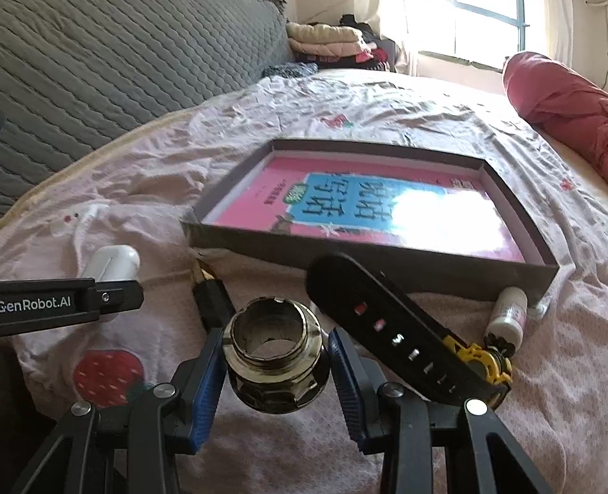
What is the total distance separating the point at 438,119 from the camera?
1.889 feet

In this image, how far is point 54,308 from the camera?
7.5 cm

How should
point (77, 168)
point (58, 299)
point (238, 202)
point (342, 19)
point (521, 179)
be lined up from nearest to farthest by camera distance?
point (58, 299), point (238, 202), point (521, 179), point (77, 168), point (342, 19)

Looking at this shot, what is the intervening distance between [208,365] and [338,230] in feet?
0.597

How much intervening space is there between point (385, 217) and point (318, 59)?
184.5 cm

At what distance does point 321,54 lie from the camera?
5.259 feet

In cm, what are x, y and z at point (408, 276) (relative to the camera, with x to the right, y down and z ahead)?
(7.2, 1.9, 18.7)

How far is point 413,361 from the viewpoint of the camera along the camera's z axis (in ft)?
0.279

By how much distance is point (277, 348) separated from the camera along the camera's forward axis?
12.0 centimetres

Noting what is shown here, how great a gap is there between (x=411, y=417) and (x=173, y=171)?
15.09 inches

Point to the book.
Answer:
(377, 209)

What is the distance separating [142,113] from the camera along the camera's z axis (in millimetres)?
661

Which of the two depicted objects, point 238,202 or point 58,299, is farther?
point 238,202

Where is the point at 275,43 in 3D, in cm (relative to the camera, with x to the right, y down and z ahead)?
(-13.4, -115.2, 132.9)

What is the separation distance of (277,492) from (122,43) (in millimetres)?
948

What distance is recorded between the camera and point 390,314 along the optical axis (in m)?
0.082

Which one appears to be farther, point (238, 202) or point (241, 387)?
point (238, 202)

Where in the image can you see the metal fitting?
(276,355)

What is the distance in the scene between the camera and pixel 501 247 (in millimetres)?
219
